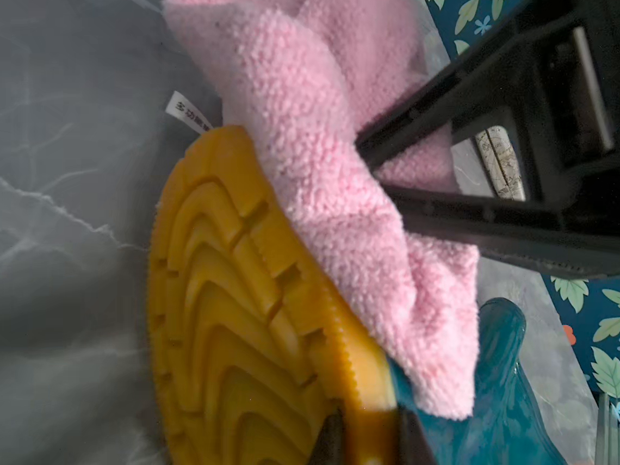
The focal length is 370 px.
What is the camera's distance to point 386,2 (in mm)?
110

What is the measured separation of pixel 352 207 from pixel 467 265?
0.04m

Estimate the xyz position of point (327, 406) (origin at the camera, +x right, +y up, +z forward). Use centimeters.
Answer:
(0.5, -3.7, 8.4)

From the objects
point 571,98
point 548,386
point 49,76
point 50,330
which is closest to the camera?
point 571,98

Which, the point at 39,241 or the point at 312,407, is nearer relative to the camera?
the point at 312,407

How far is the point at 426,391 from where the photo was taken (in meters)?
0.08

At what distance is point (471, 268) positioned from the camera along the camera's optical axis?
97 mm

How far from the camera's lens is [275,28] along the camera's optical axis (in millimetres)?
84

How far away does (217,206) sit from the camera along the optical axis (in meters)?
0.11

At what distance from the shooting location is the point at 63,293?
0.453 feet

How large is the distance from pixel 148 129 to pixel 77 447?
0.11 meters

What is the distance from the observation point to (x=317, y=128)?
8.6cm

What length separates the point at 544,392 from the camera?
355 mm

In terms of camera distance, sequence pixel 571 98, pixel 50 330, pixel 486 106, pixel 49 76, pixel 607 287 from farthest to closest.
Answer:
1. pixel 607 287
2. pixel 49 76
3. pixel 50 330
4. pixel 486 106
5. pixel 571 98

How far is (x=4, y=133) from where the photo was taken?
141mm

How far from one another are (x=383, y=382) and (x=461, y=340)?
23mm

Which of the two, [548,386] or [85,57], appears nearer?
[85,57]

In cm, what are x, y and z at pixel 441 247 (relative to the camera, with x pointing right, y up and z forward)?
(3.8, -0.4, 9.9)

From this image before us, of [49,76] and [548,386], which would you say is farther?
[548,386]

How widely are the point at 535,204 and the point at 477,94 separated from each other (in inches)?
1.34

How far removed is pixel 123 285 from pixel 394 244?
109 mm

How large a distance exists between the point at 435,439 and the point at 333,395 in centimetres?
8.3

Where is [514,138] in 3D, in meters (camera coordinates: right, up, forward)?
(0.059, 0.026, 0.096)
